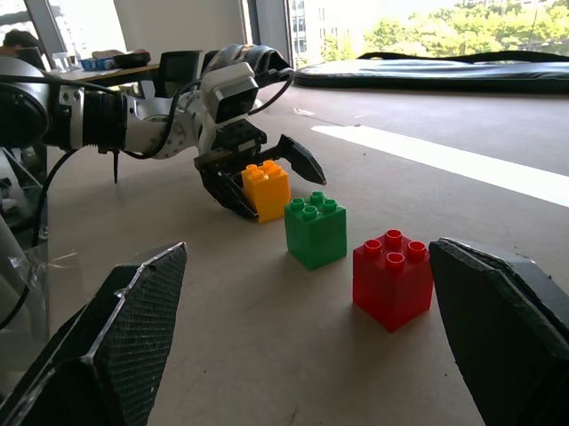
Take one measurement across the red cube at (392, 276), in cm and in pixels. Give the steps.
Real span ≈ 5.5 cm
Endpoints: (392, 230), (392, 331)
Span in pixels = 331 − 230 = 101 px
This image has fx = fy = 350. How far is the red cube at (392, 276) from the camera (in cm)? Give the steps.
Depth = focal length × real span ÷ span in pixels = 350 × 5.5 ÷ 101 = 19.1 cm
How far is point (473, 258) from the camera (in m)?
0.079
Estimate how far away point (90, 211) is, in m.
0.357
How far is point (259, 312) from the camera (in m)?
0.212
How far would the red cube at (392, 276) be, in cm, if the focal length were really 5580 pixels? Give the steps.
Depth = focal length × real span ÷ span in pixels = 5580 × 5.5 ÷ 101 = 303.9 cm
